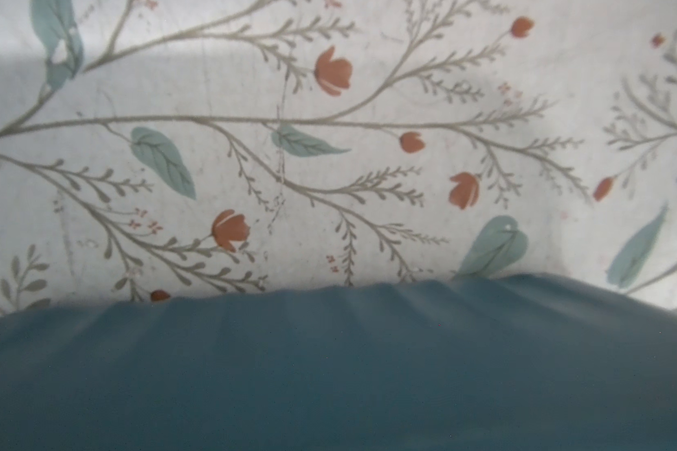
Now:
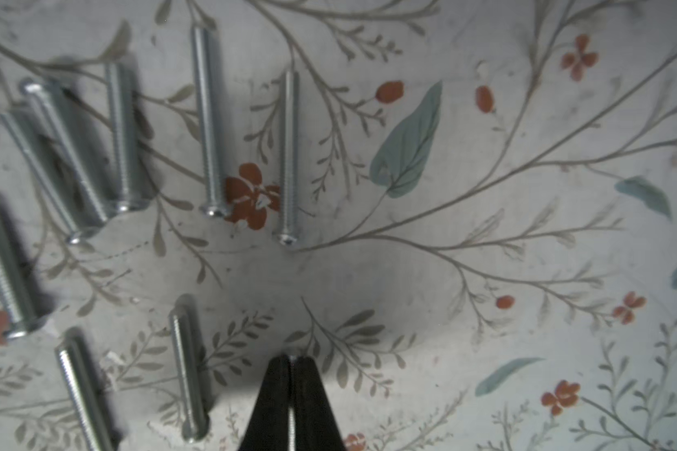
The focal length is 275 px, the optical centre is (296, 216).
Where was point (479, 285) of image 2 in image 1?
out of view
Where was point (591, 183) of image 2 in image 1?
out of view
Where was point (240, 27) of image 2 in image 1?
out of view
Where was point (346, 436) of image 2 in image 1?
out of view
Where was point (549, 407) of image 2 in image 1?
out of view
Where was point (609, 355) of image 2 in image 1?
out of view
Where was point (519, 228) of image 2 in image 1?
out of view
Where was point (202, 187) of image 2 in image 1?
out of view
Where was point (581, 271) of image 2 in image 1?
out of view
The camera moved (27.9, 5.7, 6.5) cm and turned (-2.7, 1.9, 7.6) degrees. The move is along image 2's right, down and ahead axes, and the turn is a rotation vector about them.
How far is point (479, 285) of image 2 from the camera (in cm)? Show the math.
In image 1: out of view, so can't triangulate
Depth by eye ≈ 10.3 cm
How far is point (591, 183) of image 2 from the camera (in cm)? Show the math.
In image 1: out of view, so can't triangulate
Depth by eye ≈ 10.0 cm
